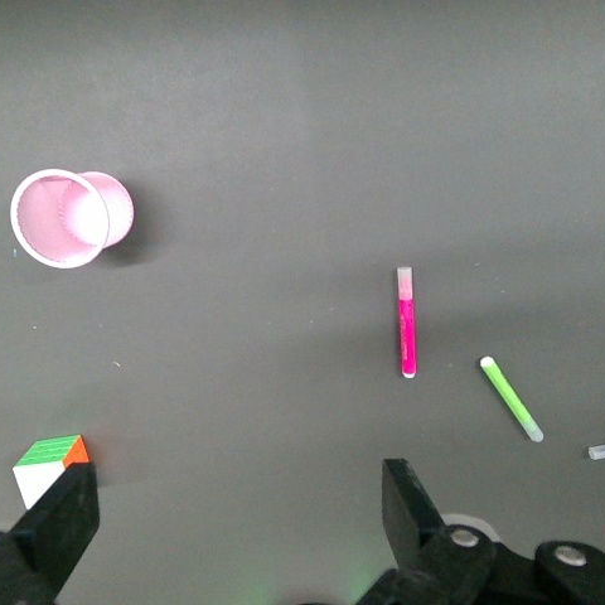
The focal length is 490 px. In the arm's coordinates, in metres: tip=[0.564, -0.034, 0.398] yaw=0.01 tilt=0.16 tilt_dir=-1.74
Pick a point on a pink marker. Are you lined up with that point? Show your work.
Pink marker: pixel (403, 274)
Where the gripper would land: (273, 274)
Offset right in the image ≈ 0.147 m
Offset up in the image ≈ 0.000 m
Image right, in the arm's axes = (cos(yaw), sin(yaw)) = (cos(0.01), sin(0.01)) = (1.000, 0.010)
Image up, in the arm's axes = (-sin(yaw), cos(yaw)) = (-0.010, 1.000)
Move = offset right * image right + offset up * image up = 0.147 * (1.000, 0.010) + 0.000 * (-0.010, 1.000) = (0.147, 0.001) m
New position = tip + move = (0.564, -0.034) + (0.147, 0.001) = (0.711, -0.033) m
Length of the move = sqrt(0.147^2 + 0.001^2) = 0.147 m
Lined up (within 0.02 m)? 0.147 >= 0.02, so no
